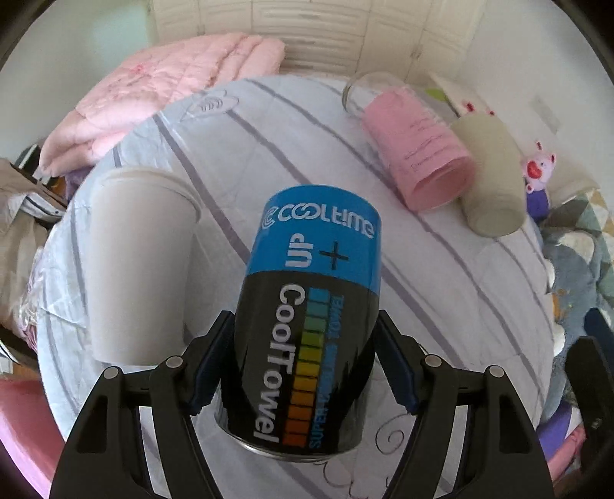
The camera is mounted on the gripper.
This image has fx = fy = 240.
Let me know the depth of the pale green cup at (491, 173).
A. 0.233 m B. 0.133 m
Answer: B. 0.133 m
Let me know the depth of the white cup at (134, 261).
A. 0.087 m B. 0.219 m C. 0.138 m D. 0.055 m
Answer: A. 0.087 m
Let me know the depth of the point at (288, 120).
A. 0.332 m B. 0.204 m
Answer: B. 0.204 m
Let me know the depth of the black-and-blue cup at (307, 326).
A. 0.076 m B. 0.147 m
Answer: A. 0.076 m
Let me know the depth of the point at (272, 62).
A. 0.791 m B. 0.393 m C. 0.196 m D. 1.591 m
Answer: A. 0.791 m
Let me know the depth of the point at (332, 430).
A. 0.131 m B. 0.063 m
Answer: B. 0.063 m
